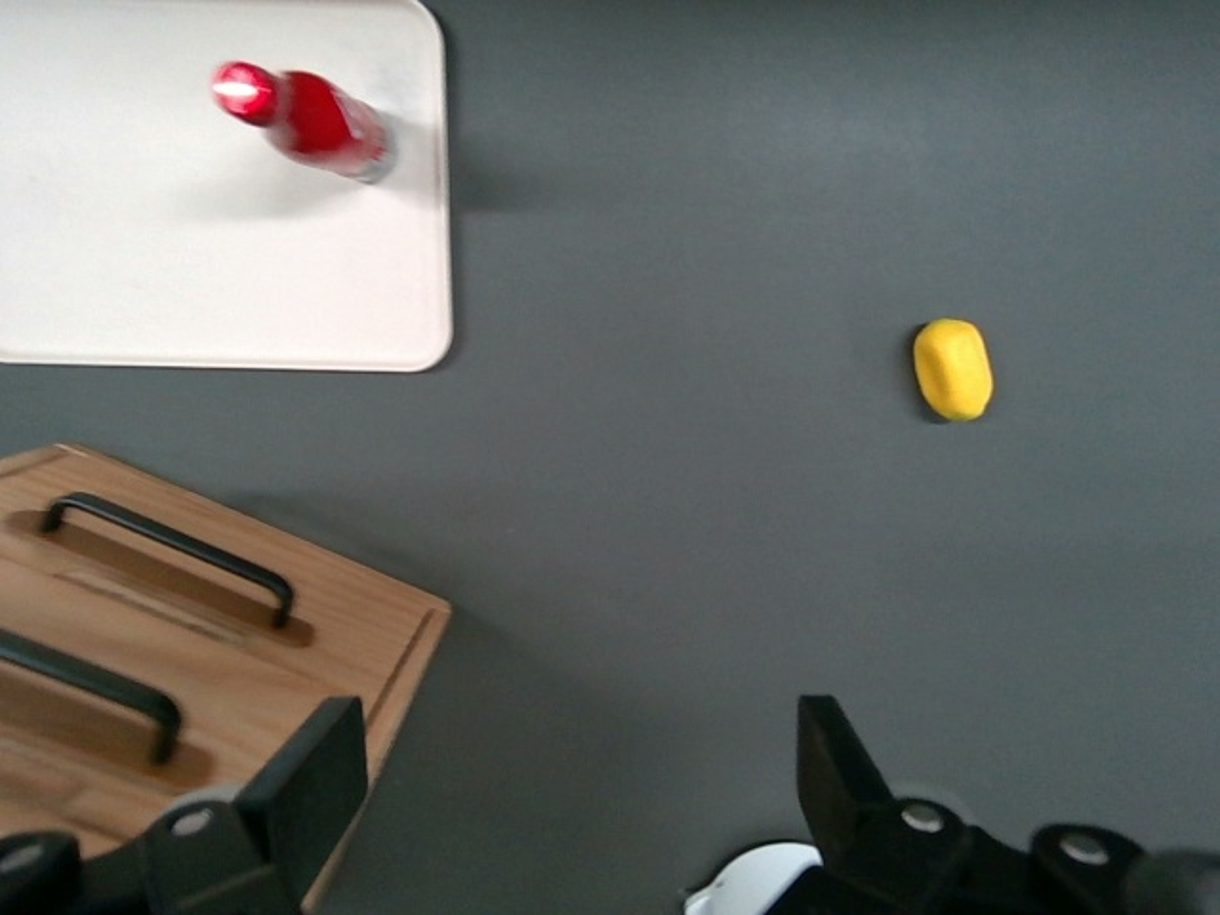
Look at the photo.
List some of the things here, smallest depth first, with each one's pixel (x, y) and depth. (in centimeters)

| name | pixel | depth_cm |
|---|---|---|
| red bottle | [304, 115] | 40.6 |
| wooden drawer box | [98, 591] | 44.8 |
| yellow block | [950, 355] | 54.7 |
| white tray | [143, 223] | 54.9 |

